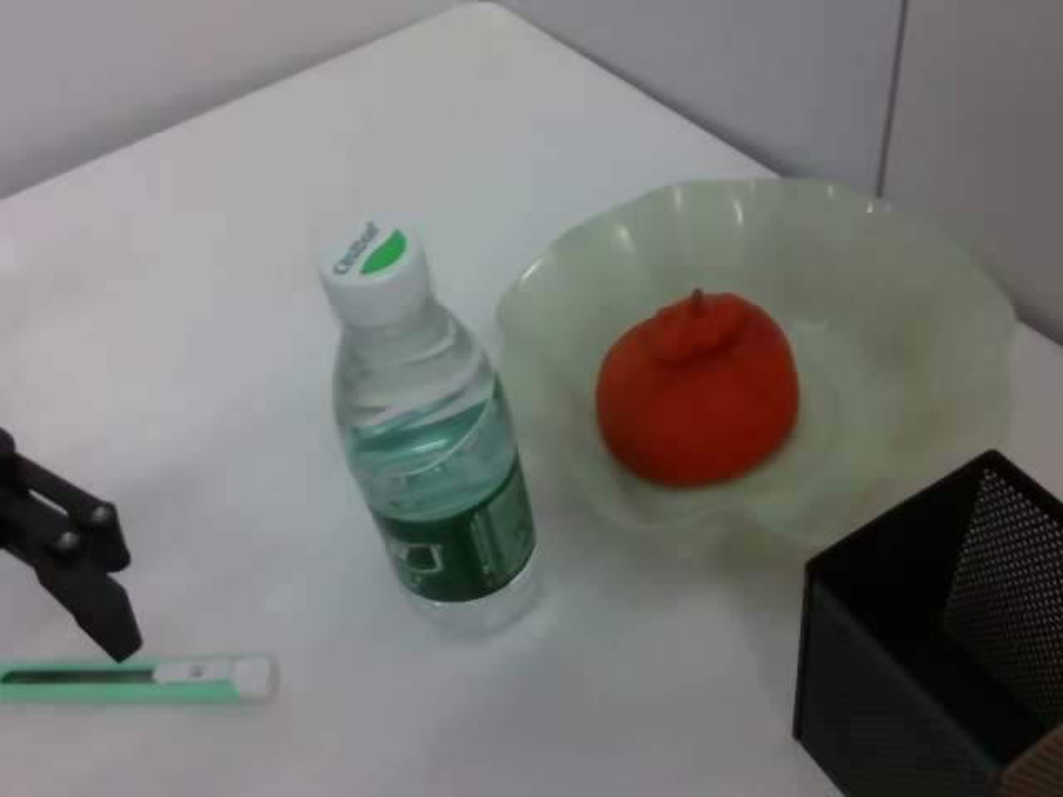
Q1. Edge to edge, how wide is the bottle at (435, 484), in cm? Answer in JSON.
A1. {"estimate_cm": 5.7}

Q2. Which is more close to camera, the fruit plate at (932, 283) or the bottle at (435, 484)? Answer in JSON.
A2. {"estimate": "bottle"}

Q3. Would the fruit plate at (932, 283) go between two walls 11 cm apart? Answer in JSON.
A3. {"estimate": false}

